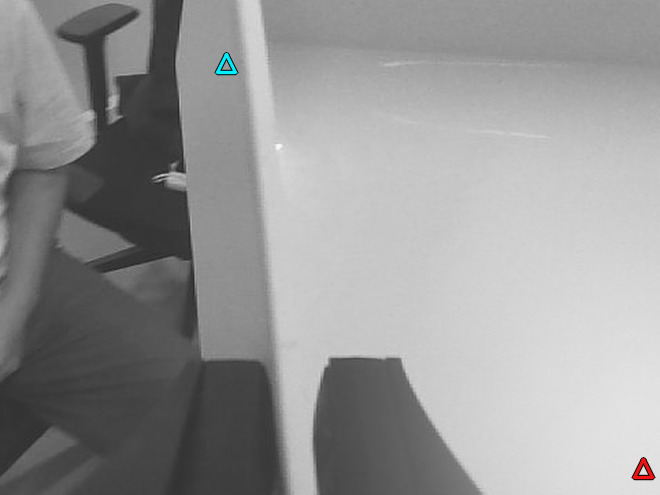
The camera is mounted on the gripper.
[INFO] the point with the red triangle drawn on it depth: 9 inches
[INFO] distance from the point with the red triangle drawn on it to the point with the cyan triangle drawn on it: 7 inches
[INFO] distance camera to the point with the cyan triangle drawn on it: 6 inches
